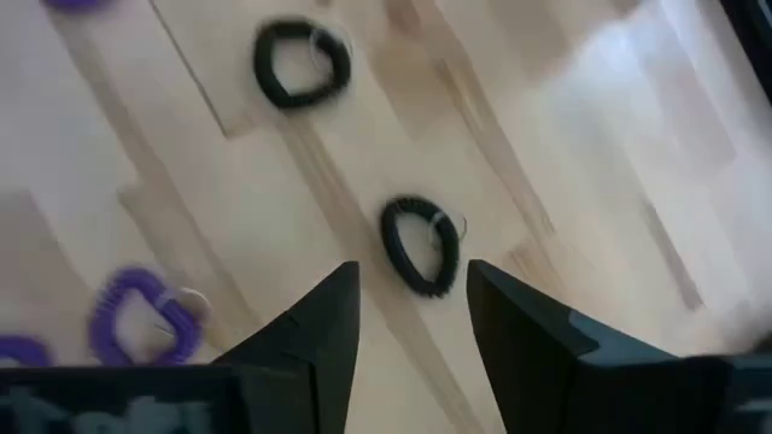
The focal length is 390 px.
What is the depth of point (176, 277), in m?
0.188
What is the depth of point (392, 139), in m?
0.220
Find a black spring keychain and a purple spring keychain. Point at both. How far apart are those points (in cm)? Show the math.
Black spring keychain: at (408, 204), depth ≈ 21.7 cm
Purple spring keychain: at (133, 279), depth ≈ 18.3 cm
Difference across the image ≈ 13.6 cm
Depth difference = 21.7 − 18.3 = 3.4 cm
Total distance = √(difference across the image² + depth difference²) = √(13.6² + 3.4²) = 14.0 cm
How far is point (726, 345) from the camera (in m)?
0.263
